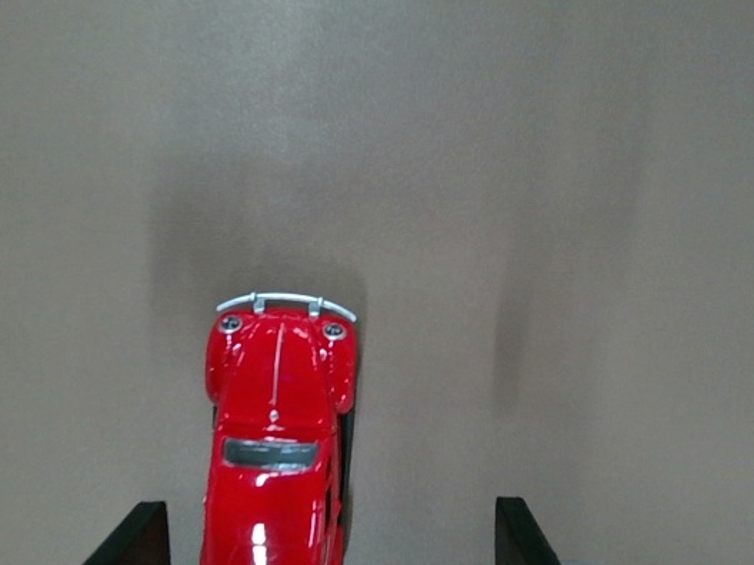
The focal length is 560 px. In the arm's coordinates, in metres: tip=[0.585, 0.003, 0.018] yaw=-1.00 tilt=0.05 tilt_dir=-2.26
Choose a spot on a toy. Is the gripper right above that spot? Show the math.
Toy: at (273, 474)
Spot straight below the gripper: (335, 510)
Error right in the picture: about -0.017 m
Error up in the picture: about 0.017 m
Picture right, in the arm's axes = (cos(yaw), sin(yaw)) = (cos(-1.00), sin(-1.00)) = (0.540, -0.841)
Picture up, in the arm's axes = (-sin(yaw), cos(yaw)) = (0.841, 0.540)
Move = error right * picture right + error up * picture up = -0.017 * (0.540, -0.841) + 0.017 * (0.841, 0.540) = (0.005, 0.023) m
Goal = tip + move = (0.585, 0.003) + (0.005, 0.023) = (0.590, 0.026) m
Length of the move = sqrt(0.005^2 + 0.023^2) = 0.024 m
Lined up (within 0.02 m)? 0.024 >= 0.02, so no
